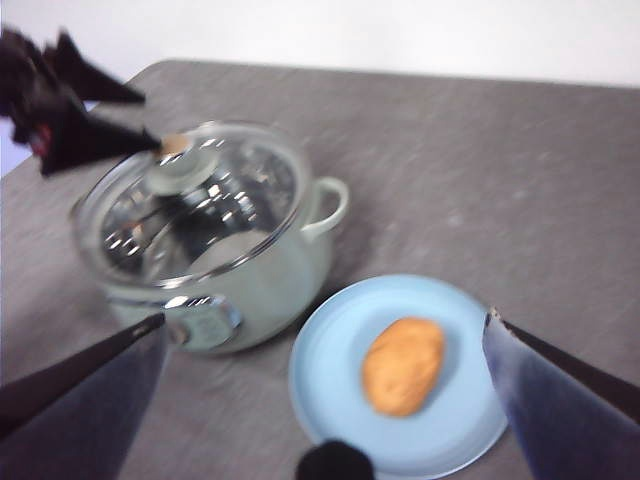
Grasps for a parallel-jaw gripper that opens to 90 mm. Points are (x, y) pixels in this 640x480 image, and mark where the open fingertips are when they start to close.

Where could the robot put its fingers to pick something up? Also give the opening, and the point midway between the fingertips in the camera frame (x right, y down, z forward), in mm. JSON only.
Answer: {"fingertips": [[366, 346], [445, 393]], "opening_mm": 81, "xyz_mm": [68, 116, 404]}

